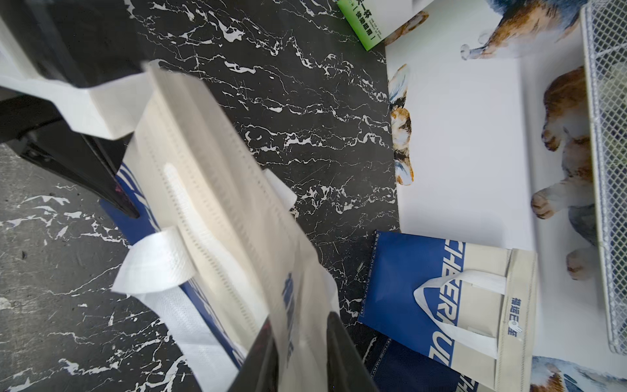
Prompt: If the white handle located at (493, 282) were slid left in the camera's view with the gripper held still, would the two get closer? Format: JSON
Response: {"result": "yes"}

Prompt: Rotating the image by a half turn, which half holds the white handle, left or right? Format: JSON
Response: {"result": "left"}

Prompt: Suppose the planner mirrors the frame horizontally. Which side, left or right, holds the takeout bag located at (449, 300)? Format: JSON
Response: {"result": "left"}

